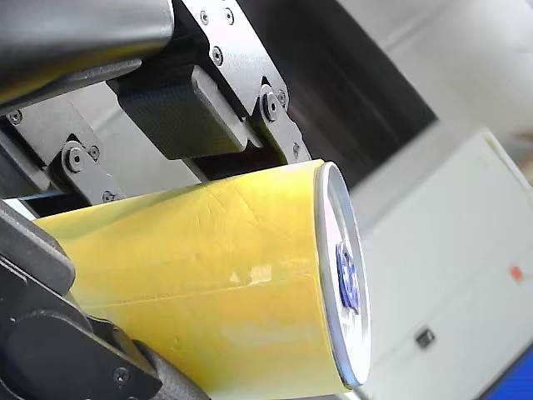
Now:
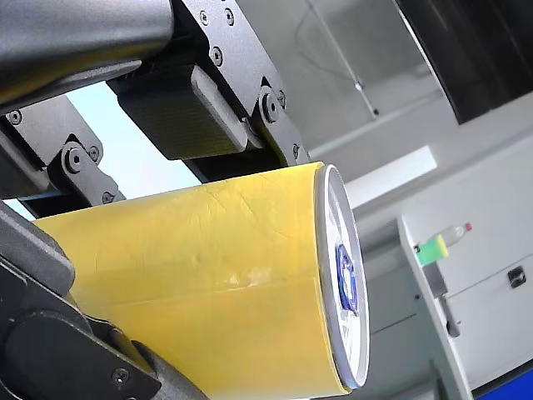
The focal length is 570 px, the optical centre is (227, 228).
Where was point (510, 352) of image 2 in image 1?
out of view
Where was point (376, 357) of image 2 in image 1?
out of view
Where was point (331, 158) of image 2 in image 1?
hidden
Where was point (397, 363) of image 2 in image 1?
out of view
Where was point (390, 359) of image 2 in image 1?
out of view
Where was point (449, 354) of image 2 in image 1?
out of view
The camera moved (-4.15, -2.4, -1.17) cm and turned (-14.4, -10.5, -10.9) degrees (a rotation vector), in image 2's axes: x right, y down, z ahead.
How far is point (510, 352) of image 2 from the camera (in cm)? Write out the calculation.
Match in image 1: out of view, so can't triangulate
Estimated depth ~ 222.8 cm
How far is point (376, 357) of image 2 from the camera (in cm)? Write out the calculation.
Match in image 1: out of view, so can't triangulate
Estimated depth ~ 241.2 cm
